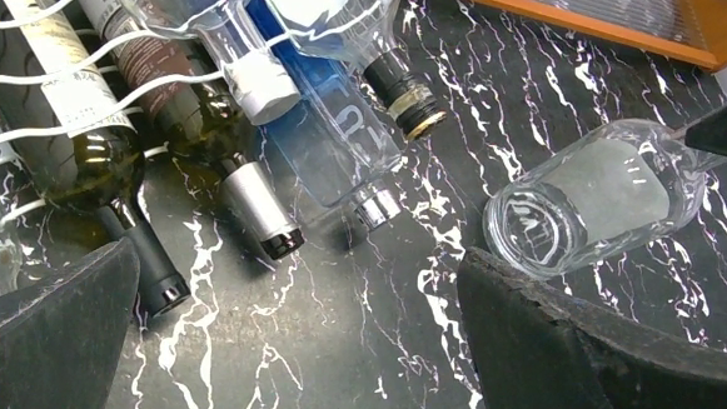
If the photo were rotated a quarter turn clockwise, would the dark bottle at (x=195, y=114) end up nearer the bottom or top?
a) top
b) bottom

a

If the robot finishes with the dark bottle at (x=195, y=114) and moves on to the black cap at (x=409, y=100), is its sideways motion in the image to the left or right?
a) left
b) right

b

